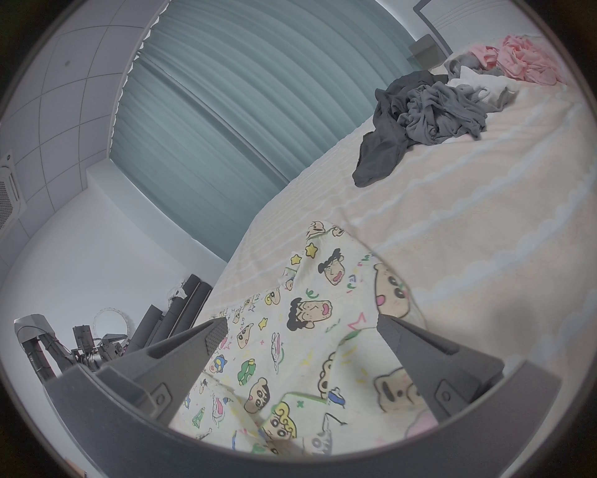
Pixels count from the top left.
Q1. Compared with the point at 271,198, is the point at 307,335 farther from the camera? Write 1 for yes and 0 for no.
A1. 0

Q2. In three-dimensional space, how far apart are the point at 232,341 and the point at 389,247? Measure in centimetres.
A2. 34

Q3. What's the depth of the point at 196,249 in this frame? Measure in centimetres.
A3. 210

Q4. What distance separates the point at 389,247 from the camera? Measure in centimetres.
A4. 17

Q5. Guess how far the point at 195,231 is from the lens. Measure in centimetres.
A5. 203

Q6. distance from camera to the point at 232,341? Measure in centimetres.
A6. 28

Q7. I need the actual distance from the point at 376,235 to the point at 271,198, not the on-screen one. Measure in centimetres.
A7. 152

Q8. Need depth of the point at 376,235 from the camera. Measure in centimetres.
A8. 20

